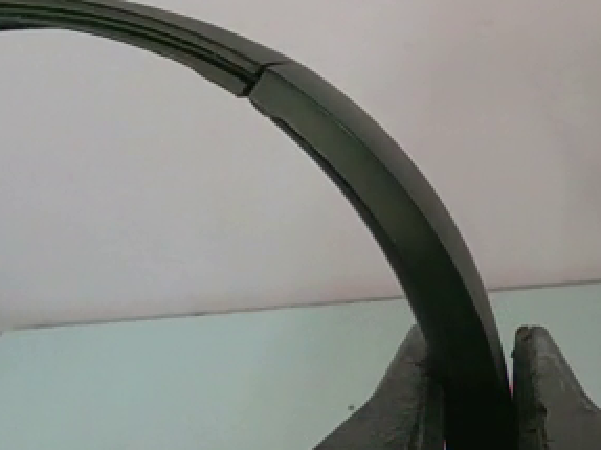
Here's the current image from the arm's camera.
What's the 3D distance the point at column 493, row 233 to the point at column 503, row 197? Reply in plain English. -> Straight-line distance, the point at column 493, row 233 to the point at column 503, row 197: 0.038 metres.
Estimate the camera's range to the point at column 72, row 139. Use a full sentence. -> Along the camera's viewing axis, the point at column 72, row 139 is 0.741 metres out.
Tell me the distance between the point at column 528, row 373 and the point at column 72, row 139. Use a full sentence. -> The segment joining the point at column 528, row 373 and the point at column 72, row 139 has a length of 0.664 metres.
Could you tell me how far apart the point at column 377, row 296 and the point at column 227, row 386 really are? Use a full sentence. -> The distance from the point at column 377, row 296 to the point at column 227, row 386 is 0.141 metres.
